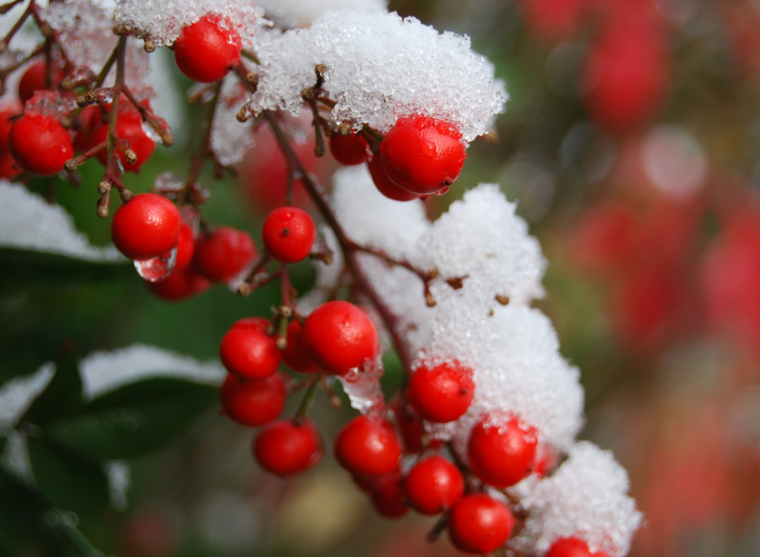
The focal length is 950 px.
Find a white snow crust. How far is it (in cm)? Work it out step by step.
Position in the image: (380, 71)
Edge pixels: (259, 55), (503, 87)
Size in the image = sqrt((503 - 259)^2 + (87 - 55)^2) = 246 px
True size: about 2.3 cm
Depth = focal length * true size / size in the image = 950 * 2.3 / 246 = 8.9 cm
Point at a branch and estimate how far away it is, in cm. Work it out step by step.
Position in the image: (341, 240)
Edge pixels: (266, 110), (409, 372)
Size in the image = sqrt((409 - 266)^2 + (372 - 110)^2) = 298 px
True size: about 3.2 cm
Depth = focal length * true size / size in the image = 950 * 3.2 / 298 = 10.2 cm
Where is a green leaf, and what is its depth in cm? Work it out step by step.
Position in the image: (133, 419)
Edge pixels: (46, 437), (218, 391)
Size in the image = sqrt((218 - 46)^2 + (437 - 391)^2) = 178 px
True size: about 2.0 cm
Depth = focal length * true size / size in the image = 950 * 2.0 / 178 = 10.7 cm
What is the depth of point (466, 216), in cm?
10.2
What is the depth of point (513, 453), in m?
0.093
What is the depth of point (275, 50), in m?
0.091
